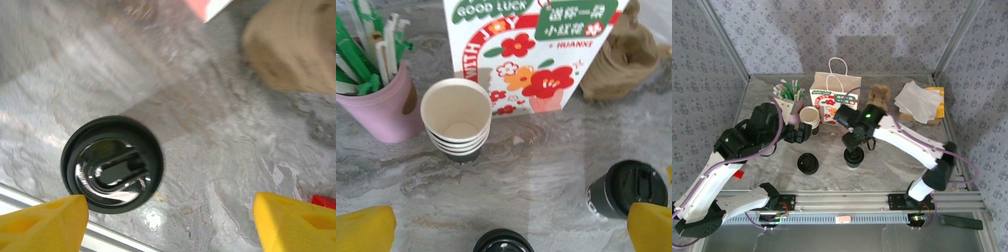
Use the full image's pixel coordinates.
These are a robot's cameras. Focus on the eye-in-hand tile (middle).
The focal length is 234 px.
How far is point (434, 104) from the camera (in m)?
0.313
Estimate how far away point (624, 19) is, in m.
0.416
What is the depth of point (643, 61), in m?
0.407
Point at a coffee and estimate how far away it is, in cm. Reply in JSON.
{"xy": [627, 189], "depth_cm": 31.1}
